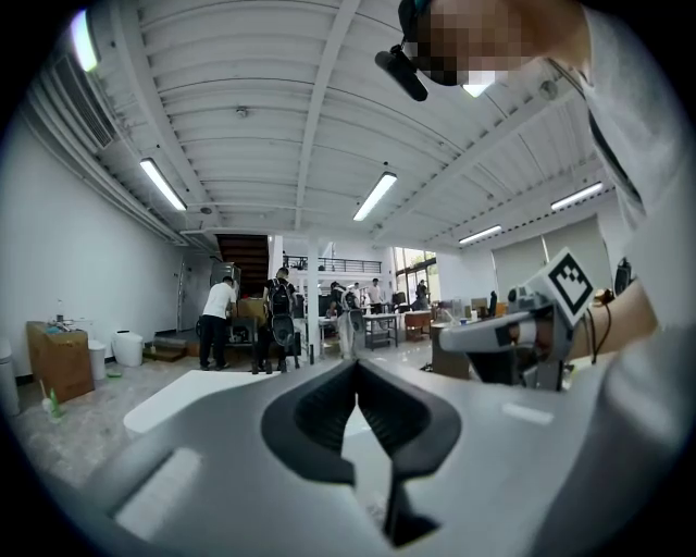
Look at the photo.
depth at pixel x=397, y=225 (centimeters)	368
depth at pixel x=433, y=284 (centimeters)	466
farther from lens, pixel x=298, y=261 or pixel x=323, y=182	pixel x=298, y=261
farther target (pixel x=364, y=270, pixel x=475, y=185)	pixel x=364, y=270
distance from camera to pixel x=376, y=171 (centimeters)	206
